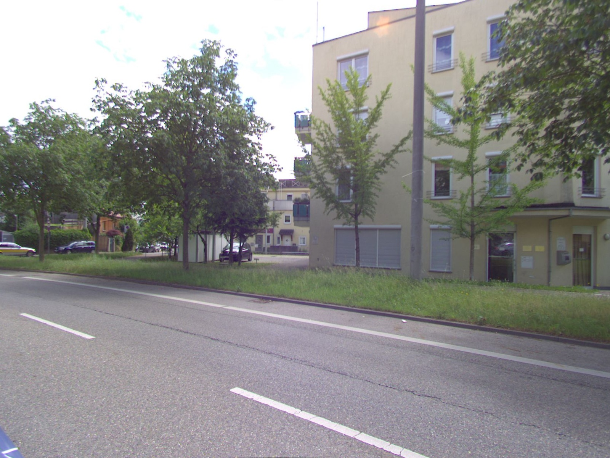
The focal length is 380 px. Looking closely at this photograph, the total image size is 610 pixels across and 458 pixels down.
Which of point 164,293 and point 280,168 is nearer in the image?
point 164,293

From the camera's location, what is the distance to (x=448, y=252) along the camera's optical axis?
58.0 feet

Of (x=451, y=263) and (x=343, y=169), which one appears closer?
(x=343, y=169)

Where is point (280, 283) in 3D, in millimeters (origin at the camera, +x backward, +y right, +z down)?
(-11335, -733, 1585)

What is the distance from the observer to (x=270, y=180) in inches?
526

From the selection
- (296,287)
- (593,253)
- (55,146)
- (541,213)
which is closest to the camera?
(296,287)

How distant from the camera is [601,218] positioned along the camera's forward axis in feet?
53.5

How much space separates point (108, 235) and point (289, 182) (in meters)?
24.6

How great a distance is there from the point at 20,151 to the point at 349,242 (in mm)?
16522

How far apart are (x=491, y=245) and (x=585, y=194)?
4.08 m

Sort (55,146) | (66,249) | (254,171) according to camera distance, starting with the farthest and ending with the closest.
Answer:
(66,249)
(55,146)
(254,171)

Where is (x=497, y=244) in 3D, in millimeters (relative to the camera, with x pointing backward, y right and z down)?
(-16792, 8170, 638)

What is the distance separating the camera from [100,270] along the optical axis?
16.0 metres

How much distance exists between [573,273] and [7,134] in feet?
88.9

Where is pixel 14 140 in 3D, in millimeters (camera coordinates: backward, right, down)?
(-19184, -15403, -4559)

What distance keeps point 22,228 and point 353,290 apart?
139 ft

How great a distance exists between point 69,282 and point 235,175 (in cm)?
720

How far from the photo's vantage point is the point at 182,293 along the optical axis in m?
11.1

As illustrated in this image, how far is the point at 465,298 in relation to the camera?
8.62 metres

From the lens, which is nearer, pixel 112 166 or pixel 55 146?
pixel 112 166

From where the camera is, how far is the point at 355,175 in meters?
16.5

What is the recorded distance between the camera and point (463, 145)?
1415cm

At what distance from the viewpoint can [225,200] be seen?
13.5m
